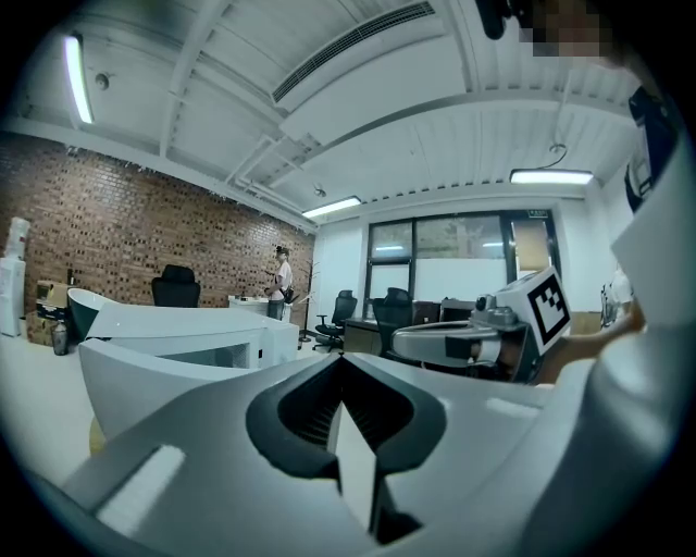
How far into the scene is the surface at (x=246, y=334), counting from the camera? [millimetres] 324 millimetres
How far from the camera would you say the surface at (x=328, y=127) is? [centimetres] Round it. 127 centimetres
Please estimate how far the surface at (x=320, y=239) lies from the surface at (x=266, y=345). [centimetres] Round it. 388 centimetres
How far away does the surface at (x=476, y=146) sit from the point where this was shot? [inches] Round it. 56 inches
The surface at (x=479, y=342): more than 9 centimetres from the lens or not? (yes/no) yes
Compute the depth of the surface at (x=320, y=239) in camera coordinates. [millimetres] 4060 millimetres
